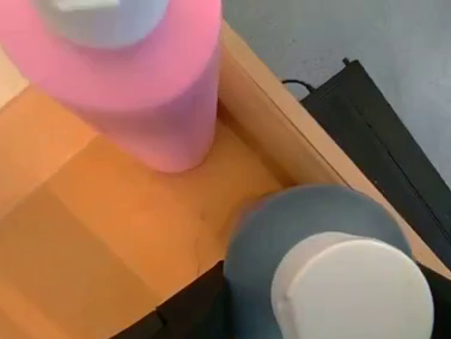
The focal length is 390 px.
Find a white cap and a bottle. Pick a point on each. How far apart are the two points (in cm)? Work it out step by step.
White cap: pixel (352, 301), depth ≈ 6.7 cm
Bottle: pixel (121, 55), depth ≈ 8.1 cm
Difference in the image plane ≈ 6.7 cm
Depth difference = 8.1 - 6.7 = 1.4 cm
Total distance = √(difference in the image plane² + depth difference²) = √(6.7² + 1.4²) = 6.8 cm
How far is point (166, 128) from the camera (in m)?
0.117
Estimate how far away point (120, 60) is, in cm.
8.2
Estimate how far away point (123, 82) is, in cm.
8.5
